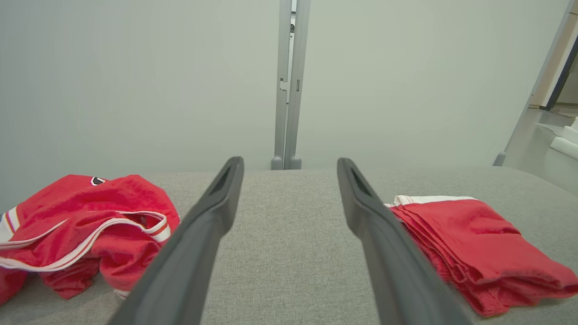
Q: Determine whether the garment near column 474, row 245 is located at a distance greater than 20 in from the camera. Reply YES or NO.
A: NO
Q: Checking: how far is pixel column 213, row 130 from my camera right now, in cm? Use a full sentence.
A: The range from the camera to pixel column 213, row 130 is 71.9 cm.
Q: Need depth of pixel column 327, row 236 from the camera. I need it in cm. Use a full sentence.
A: Pixel column 327, row 236 sits 31.4 cm from the camera.
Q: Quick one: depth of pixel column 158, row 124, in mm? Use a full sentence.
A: The estimated depth of pixel column 158, row 124 from the camera is 673 mm.
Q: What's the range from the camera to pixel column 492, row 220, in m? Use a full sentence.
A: The distance from the camera to pixel column 492, row 220 is 0.304 m.
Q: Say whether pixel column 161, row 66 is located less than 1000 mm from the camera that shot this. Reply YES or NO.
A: YES
